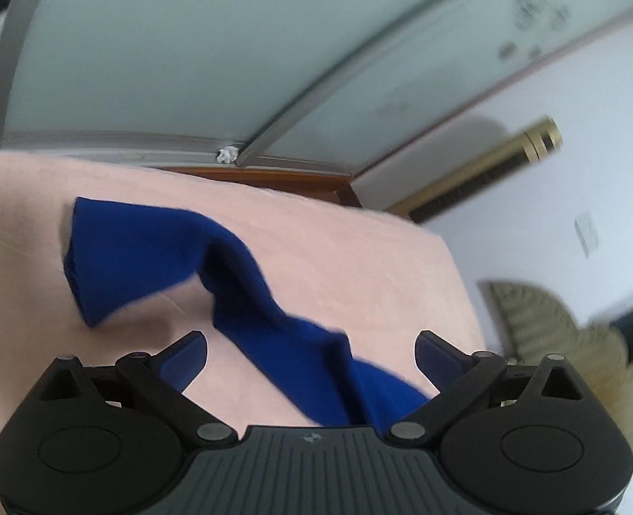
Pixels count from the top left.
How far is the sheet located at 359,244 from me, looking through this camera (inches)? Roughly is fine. 14 in.
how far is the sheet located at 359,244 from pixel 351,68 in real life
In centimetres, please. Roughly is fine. 54 cm.
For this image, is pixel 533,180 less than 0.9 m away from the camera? No.
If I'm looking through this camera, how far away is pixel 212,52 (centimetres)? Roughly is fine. 50 cm.
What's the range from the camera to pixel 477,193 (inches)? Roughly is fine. 44 in.
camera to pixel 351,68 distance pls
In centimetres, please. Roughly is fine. 68 cm.
